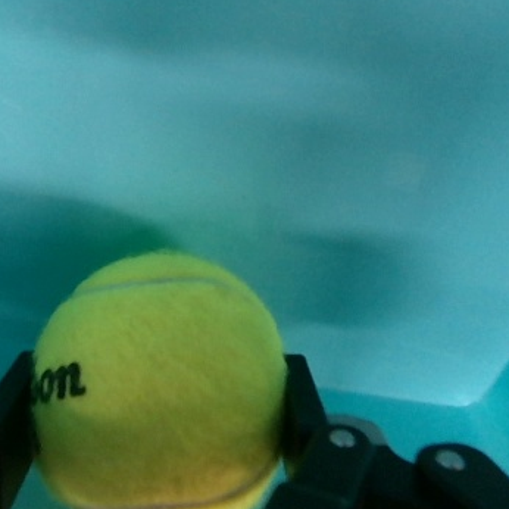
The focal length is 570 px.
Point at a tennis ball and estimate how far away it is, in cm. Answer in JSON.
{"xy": [159, 362], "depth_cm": 12.0}
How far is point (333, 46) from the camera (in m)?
0.142
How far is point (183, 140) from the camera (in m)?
0.155
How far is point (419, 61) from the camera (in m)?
0.144
